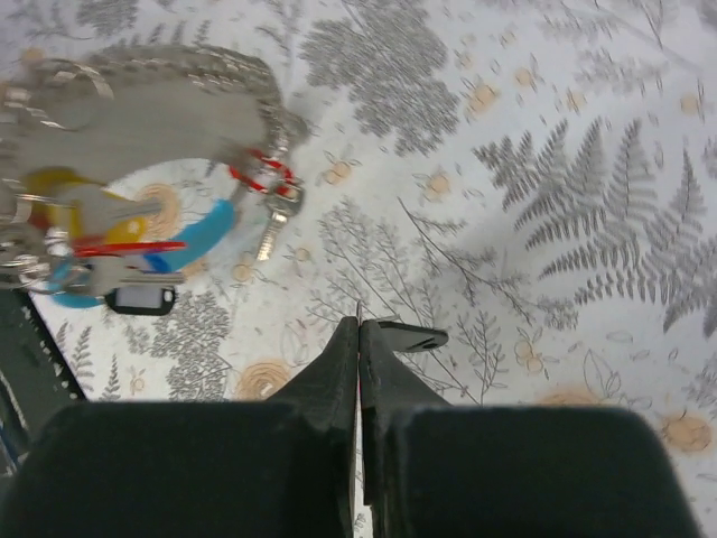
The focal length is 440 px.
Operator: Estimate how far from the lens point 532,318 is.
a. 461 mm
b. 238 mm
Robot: b
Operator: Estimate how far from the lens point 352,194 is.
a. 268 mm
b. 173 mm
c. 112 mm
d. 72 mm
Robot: a
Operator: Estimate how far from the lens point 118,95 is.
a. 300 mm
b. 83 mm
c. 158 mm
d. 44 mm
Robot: c
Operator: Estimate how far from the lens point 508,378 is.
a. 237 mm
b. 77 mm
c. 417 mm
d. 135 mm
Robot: a
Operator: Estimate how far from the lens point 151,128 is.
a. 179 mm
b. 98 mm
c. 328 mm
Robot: a
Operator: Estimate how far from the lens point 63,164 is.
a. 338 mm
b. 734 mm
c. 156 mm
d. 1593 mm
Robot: c
